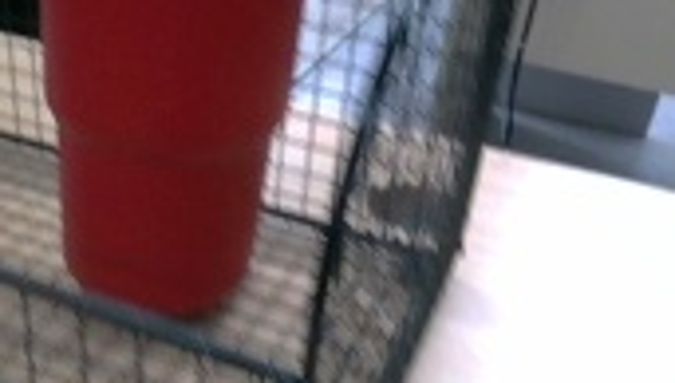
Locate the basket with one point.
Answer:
(384, 207)

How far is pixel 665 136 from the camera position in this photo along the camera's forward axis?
218.8 cm

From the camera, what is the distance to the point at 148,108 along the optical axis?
256 millimetres

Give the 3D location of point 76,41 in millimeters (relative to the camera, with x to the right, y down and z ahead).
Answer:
(-77, -44, 254)

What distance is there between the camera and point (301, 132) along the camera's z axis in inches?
18.36

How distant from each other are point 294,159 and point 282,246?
0.079 m

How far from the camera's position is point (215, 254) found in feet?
0.966

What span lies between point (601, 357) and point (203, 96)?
0.184m

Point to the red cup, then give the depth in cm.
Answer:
[171, 88], 25.3 cm

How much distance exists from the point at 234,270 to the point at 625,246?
0.201 m

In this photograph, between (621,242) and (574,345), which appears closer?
(574,345)

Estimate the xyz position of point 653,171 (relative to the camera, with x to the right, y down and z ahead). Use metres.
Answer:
(0.715, -0.041, 2.000)

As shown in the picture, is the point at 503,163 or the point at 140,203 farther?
the point at 503,163

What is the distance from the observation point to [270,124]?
278mm

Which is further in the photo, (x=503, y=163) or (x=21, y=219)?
(x=503, y=163)

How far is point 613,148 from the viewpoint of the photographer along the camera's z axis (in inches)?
82.42

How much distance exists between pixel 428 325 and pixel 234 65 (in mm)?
136

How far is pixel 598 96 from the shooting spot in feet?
7.036

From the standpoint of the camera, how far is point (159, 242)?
284 mm
